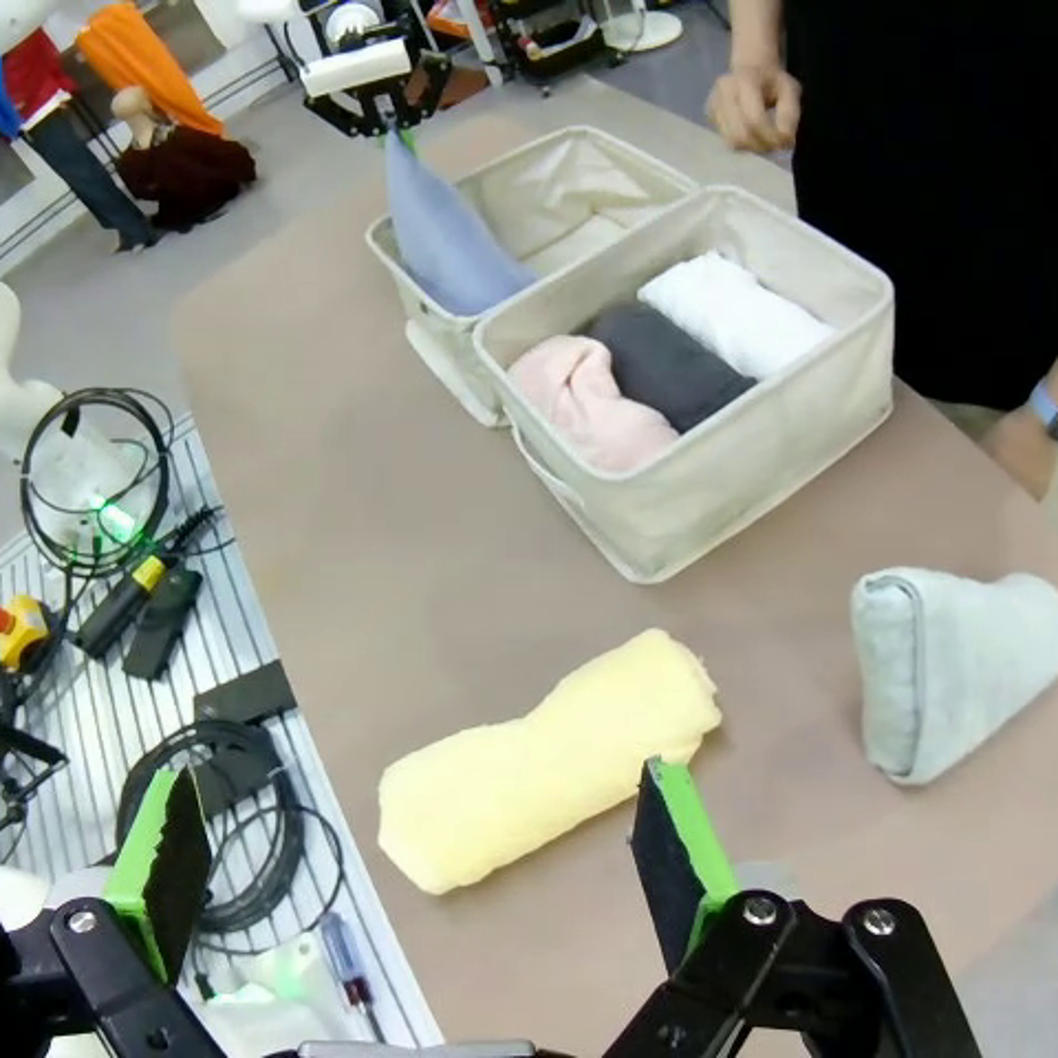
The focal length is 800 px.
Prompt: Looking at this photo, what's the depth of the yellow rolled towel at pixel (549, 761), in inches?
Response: 19.2 inches.

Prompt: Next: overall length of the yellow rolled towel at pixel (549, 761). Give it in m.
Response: 0.241 metres.

